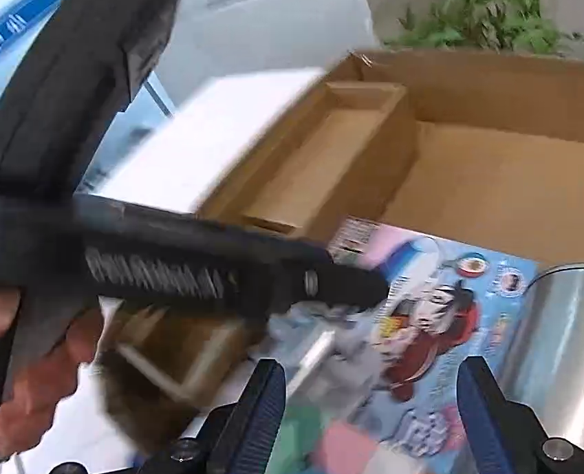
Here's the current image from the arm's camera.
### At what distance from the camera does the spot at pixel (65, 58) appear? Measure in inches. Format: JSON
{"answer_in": 3.7}

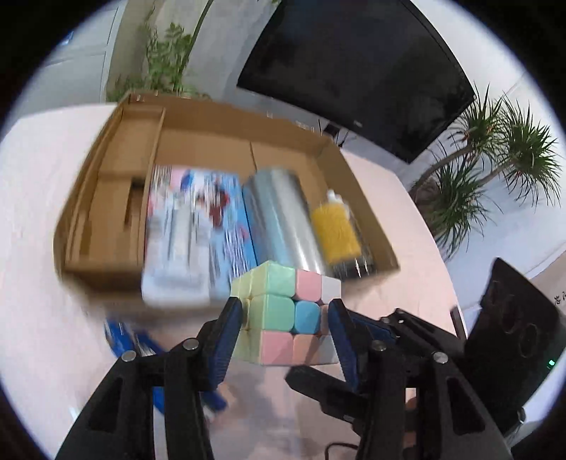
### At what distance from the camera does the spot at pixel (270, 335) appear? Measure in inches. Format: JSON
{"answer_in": 4.0}

